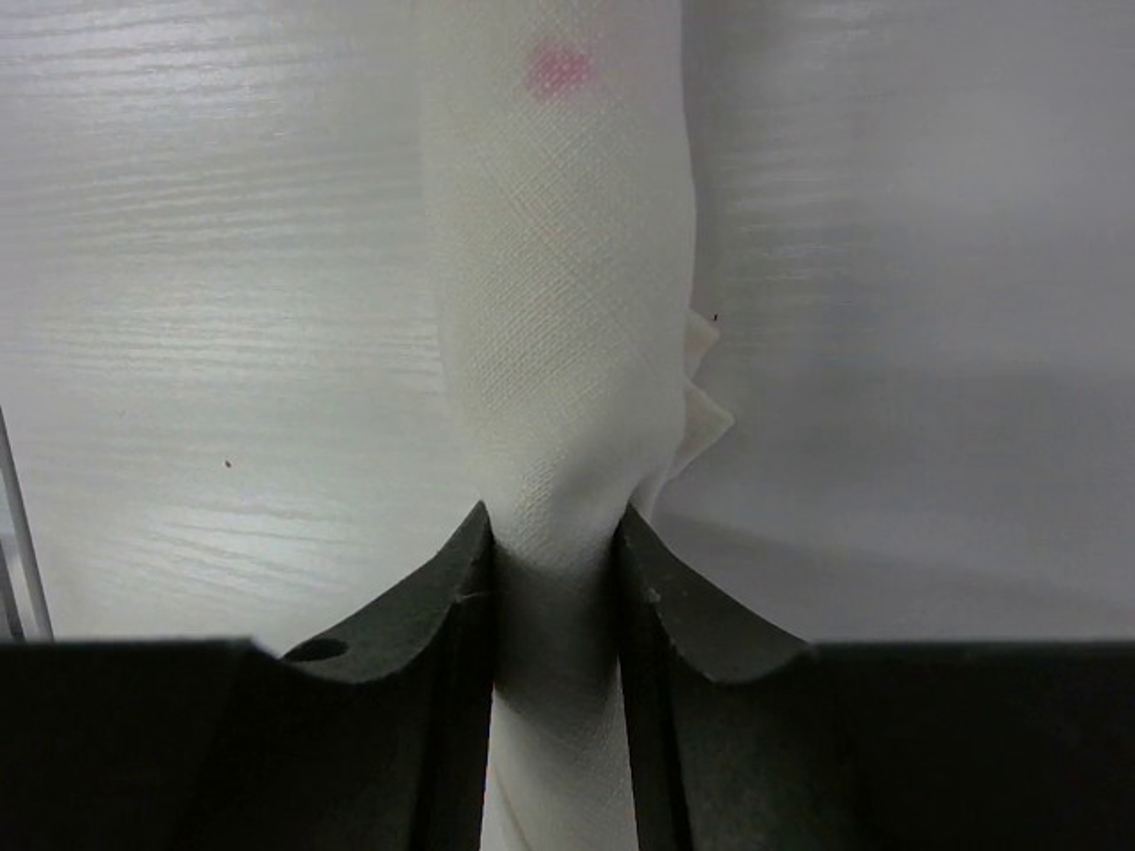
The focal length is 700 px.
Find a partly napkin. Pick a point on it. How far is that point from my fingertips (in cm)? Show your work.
Where the fingertips would meet: at (555, 524), depth ~ 14.9 cm
Partly napkin: at (554, 123), depth ~ 10.7 cm
Forward = object depth - fingertip depth = 10.7 - 14.9 = -4.2 cm
Right of the fingertips ~ 0.0 cm
Down from the fingertips ~ -6.8 cm
Total distance = sqrt(forward**2 + right**2 + down**2) = sqrt((-4.2)**2 + 0.0**2 + (-6.8)**2) = 8.0 cm
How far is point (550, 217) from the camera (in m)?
0.11
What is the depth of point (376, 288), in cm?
15.9
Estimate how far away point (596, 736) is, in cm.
13.2
